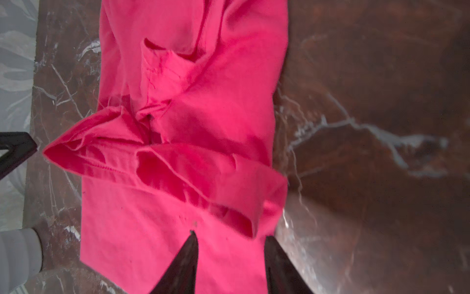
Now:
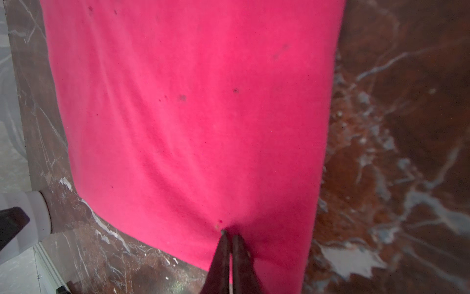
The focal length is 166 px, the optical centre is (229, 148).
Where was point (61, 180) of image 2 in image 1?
[67, 227]
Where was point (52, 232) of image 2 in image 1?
[41, 271]
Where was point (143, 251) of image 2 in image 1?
out of view
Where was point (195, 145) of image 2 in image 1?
[210, 252]
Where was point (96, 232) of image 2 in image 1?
[101, 283]
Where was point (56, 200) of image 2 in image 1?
[56, 243]
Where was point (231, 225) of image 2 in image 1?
moved
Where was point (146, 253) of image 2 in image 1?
out of view
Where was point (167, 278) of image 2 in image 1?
out of view
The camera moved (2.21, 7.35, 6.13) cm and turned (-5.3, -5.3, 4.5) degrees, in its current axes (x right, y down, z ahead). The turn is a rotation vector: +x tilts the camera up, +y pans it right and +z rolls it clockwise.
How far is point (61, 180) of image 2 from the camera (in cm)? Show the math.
In image 1: (67, 227)
Lens distortion: small
Corrected for the turn = (67, 227) rotated by (5.3, 5.3, -4.5) degrees = (105, 214)
Disparity in x = 105 - 61 = 44 px
Pixels from centre = 105 - 229 = -124 px
Depth = (focal length * move right - pixels from centre * move ahead) / disparity = (166 * 2.21 - (-124) * 6.13) / 44 = (366.86 - (-760.12)) / 44 = 1126.98 / 44 = 25.6 cm
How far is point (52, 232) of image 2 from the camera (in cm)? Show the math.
In image 1: (41, 271)
Lens distortion: small, but non-square pixels can throw off triangulation
Depth ~ 33.3 cm
